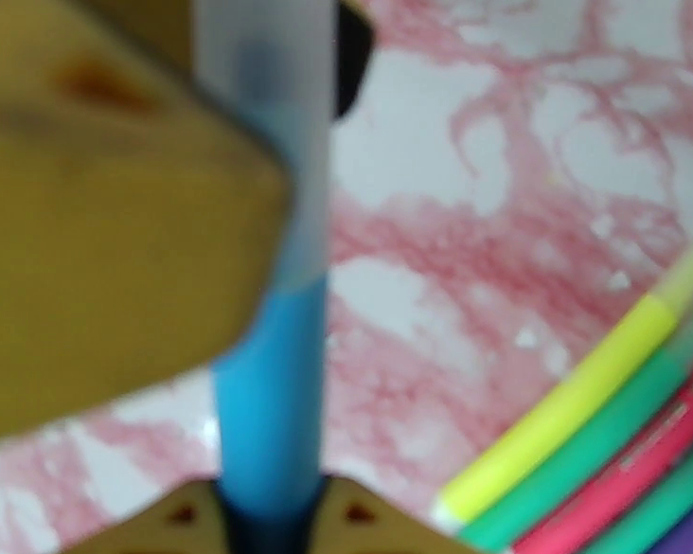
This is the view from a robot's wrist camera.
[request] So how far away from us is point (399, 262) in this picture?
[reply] approx. 8.9 in
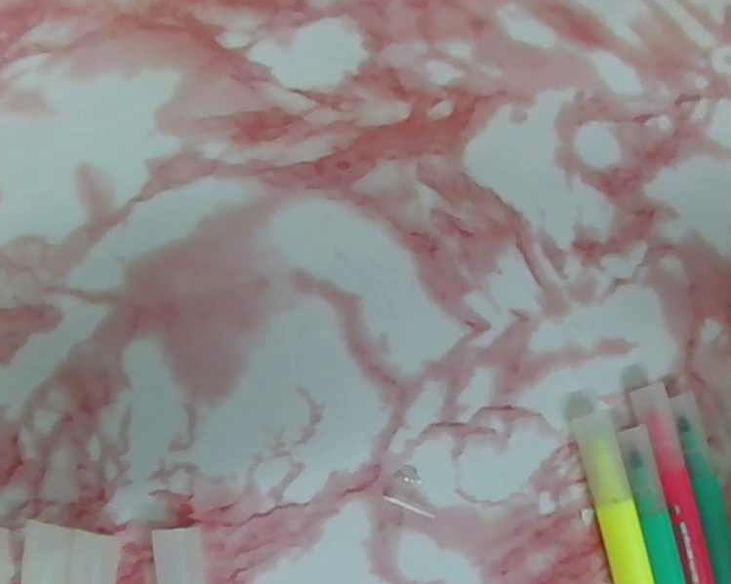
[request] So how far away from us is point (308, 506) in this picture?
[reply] approx. 8.1 in
